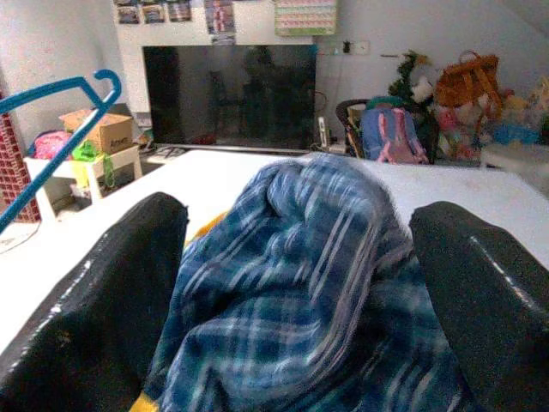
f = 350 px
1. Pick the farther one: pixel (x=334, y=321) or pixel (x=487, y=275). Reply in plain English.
Pixel (x=334, y=321) is the more distant one.
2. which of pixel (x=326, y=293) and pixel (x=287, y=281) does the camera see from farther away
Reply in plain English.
I think pixel (x=287, y=281).
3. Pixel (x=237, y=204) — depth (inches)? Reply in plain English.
8.3 in from the camera.
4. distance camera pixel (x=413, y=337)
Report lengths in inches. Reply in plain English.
The camera is 5.4 in from pixel (x=413, y=337).
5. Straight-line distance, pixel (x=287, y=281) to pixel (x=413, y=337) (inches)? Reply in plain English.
About 2.1 in.
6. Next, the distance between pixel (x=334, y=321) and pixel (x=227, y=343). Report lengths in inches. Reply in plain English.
Best guess: 1.7 in.
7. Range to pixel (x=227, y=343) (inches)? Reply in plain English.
5.3 in or so.
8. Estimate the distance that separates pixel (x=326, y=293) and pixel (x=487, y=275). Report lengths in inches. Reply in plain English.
Around 2.3 in.
